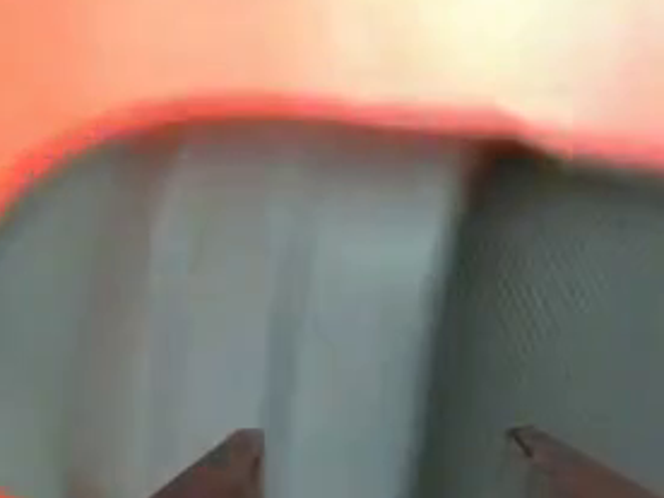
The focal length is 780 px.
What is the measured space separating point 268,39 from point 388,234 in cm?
7.5

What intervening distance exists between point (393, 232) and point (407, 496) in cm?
5.6

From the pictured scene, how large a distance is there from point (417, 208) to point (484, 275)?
26 millimetres

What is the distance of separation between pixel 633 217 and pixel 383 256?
0.193 feet

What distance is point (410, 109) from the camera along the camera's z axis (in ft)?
0.652

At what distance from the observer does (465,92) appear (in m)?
0.195

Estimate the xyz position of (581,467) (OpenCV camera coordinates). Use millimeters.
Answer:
(29, 25, 88)

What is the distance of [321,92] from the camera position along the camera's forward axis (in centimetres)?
20.4

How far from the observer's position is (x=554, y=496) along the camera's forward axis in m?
0.084

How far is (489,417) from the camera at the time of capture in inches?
6.90

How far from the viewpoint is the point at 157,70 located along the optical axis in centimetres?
21.5

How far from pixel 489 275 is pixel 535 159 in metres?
0.030

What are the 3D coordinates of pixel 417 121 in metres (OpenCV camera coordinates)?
(0.021, -0.031, 0.198)

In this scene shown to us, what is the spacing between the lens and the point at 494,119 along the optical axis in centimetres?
19.4

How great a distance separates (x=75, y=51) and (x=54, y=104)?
1.6cm

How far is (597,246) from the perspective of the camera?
0.576ft

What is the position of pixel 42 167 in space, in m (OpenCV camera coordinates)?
(-0.083, -0.023, 0.223)

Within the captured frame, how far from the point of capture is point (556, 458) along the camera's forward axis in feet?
0.297
